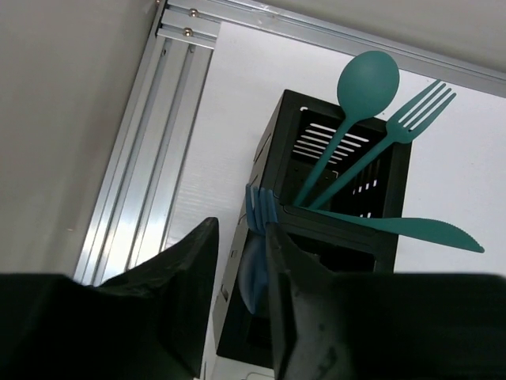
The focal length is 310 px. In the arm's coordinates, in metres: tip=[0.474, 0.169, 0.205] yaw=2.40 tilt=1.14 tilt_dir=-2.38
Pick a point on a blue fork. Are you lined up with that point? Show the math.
Blue fork: pixel (258, 207)
Where the gripper would land if lowered vertically: (222, 253)
Error right in the image ≈ 0.012 m
Error up in the image ≈ 0.014 m
Image right, in the arm's axes = (cos(yaw), sin(yaw)) = (cos(2.40), sin(2.40)) = (-0.737, 0.675)
Image up, in the arm's axes = (-sin(yaw), cos(yaw)) = (-0.675, -0.737)
Move = error right * image right + error up * image up = 0.012 * (-0.737, 0.675) + 0.014 * (-0.675, -0.737) = (-0.018, -0.002) m
New position = tip + move = (0.474, 0.169) + (-0.018, -0.002) = (0.456, 0.167) m
Distance to move = sqrt((-0.018)^2 + (-0.002)^2) = 0.018 m
Lined up (within 0.02 m)? 0.018 < 0.02, so yes
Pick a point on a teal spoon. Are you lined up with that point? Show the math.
Teal spoon: pixel (368, 79)
Where the gripper would land if lowered vertically: (222, 253)
Error right in the image ≈ 0.085 m
Error up in the image ≈ 0.103 m
Image right, in the arm's axes = (cos(yaw), sin(yaw)) = (cos(2.40), sin(2.40)) = (-0.737, 0.675)
Image up, in the arm's axes = (-sin(yaw), cos(yaw)) = (-0.675, -0.737)
Move = error right * image right + error up * image up = 0.085 * (-0.737, 0.675) + 0.103 * (-0.675, -0.737) = (-0.132, -0.019) m
New position = tip + move = (0.474, 0.169) + (-0.132, -0.019) = (0.342, 0.150) m
Distance to move = sqrt((-0.132)^2 + (-0.019)^2) = 0.133 m
Lined up (within 0.02 m)? 0.133 >= 0.02, so no
